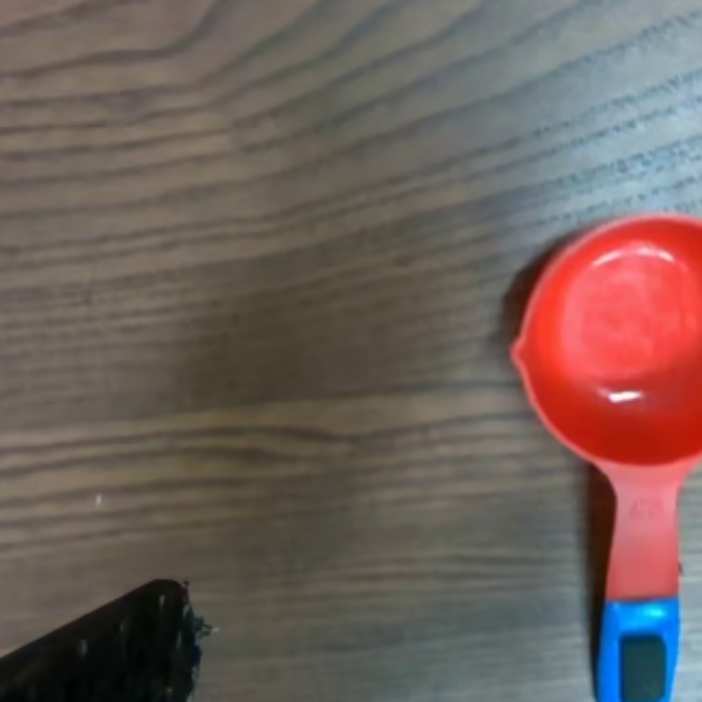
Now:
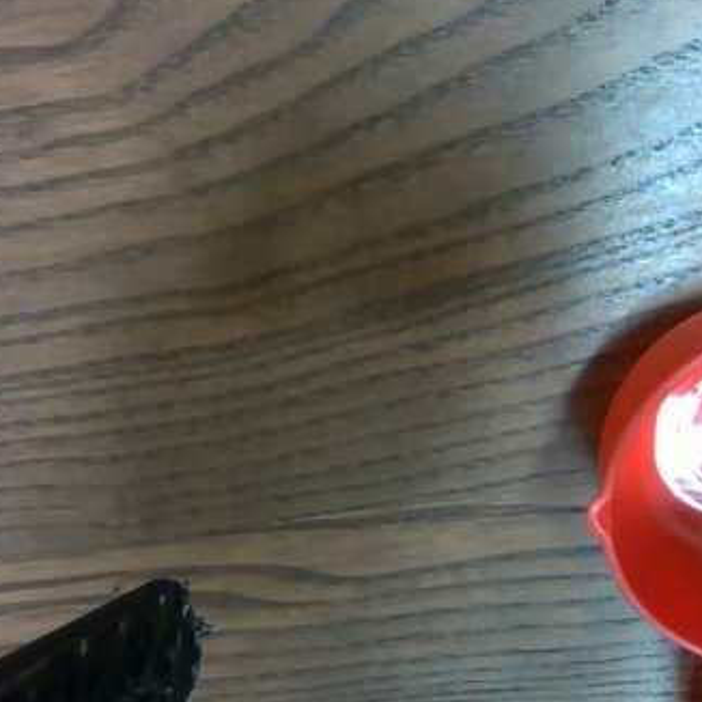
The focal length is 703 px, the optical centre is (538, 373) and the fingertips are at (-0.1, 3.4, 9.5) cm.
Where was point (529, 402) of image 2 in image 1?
[477, 301]
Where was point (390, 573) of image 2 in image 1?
[375, 432]
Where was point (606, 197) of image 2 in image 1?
[530, 157]
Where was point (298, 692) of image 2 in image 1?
[302, 529]
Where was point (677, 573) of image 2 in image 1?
[577, 403]
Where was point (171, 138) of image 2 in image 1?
[232, 113]
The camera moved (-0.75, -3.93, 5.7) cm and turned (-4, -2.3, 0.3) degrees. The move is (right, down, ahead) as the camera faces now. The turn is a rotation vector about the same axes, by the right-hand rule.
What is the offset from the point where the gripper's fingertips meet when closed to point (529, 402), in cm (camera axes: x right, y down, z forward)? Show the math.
Match in image 1: (477, 301)
Lens distortion: small
Corrected for the turn = (477, 301) rotated by (4, 2.3, -0.3) degrees = (504, 251)
Disparity in y = 251 - 402 = -151 px
Pixels from centre = 251 - 373 = -122 px
Depth = (focal length * move down - pixels from centre * move ahead) / disparity = (703 * (-3.93) - (-122) * 5.7) / (-151) = (-2762.79 - (-695.4)) / (-151) = -2067.39 / (-151) = 13.7 cm
Right of the camera = (x - centre x) * depth / focal length = (529 - 538) * 13.7 / 703 = -0.2 cm
Down from the camera = (y - centre y) * depth / focal length = (402 - 373) * 13.7 / 703 = 0.6 cm
Offset = (right, down, depth) - fingertips = (-0.2, 0.6, 13.7) - (-0.1, 3.4, 9.5) = (-0.1, -2.8, 4.2) cm
Between the fingers? no
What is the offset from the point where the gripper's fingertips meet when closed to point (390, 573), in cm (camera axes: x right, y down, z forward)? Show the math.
Match in image 1: (375, 432)
Lens distortion: small
Corrected for the turn = (375, 432) rotated by (4, 2.3, -0.3) degrees = (405, 383)
Disparity in y = 383 - 573 = -190 px
Pixels from centre = 383 - 373 = 10 px
Depth = (focal length * move down - pixels from centre * move ahead) / disparity = (703 * (-3.93) - 10 * 5.7) / (-190) = (-2762.79 - 57) / (-190) = -2819.79 / (-190) = 14.8 cm
Right of the camera = (x - centre x) * depth / focal length = (390 - 538) * 14.8 / 703 = -3.1 cm
Down from the camera = (y - centre y) * depth / focal length = (573 - 373) * 14.8 / 703 = 4.2 cm
Offset = (right, down, depth) - fingertips = (-3.1, 4.2, 14.8) - (-0.1, 3.4, 9.5) = (-3.0, 0.8, 5.3) cm
Between the fingers? no
